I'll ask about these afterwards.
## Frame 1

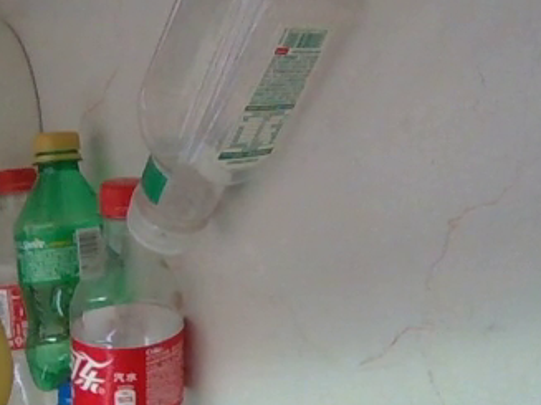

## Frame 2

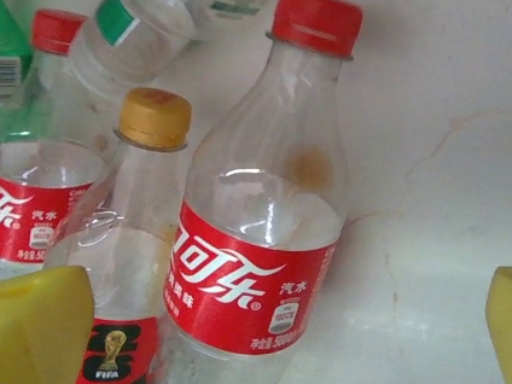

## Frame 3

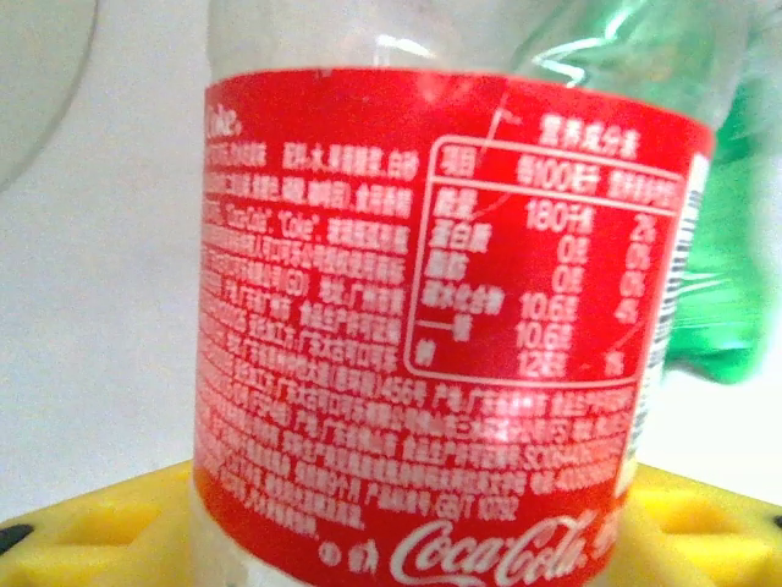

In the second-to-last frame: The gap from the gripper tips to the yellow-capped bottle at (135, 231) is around 13.2 centimetres.
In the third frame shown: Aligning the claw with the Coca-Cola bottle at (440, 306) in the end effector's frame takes 0.4 centimetres to the right and 5.0 centimetres up.
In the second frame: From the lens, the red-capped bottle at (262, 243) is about 15.8 centimetres away.
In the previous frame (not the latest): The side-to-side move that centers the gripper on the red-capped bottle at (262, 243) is 0.9 centimetres to the left.
